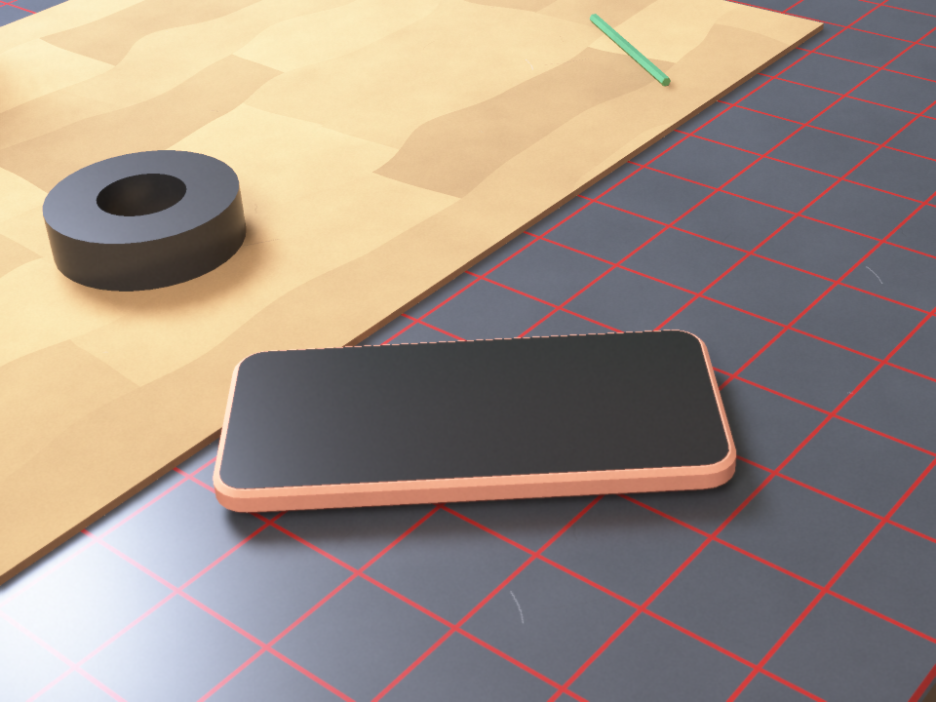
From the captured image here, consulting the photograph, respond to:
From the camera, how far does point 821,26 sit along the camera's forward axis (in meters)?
0.664

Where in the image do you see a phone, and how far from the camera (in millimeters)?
[472,422], 415 millimeters

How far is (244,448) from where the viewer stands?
1.346 ft

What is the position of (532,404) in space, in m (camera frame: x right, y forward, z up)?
(0.019, 0.421, -0.015)

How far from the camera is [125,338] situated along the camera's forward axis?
0.475 m

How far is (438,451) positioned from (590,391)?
2.02 inches

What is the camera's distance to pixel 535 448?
1.326ft

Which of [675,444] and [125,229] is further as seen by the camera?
[125,229]

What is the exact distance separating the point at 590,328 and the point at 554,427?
0.227 feet

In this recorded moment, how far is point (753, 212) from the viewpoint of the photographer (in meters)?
0.530

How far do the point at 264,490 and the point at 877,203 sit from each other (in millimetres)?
263

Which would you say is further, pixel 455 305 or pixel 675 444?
pixel 455 305

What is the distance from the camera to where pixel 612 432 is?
0.408 metres

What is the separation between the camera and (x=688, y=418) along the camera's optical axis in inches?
16.22

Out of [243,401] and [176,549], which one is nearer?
[176,549]

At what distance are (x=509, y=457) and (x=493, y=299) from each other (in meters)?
0.100

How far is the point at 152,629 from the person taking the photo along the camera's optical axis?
0.368m

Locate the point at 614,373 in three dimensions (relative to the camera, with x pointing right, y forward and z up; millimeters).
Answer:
(44, 432, -7)
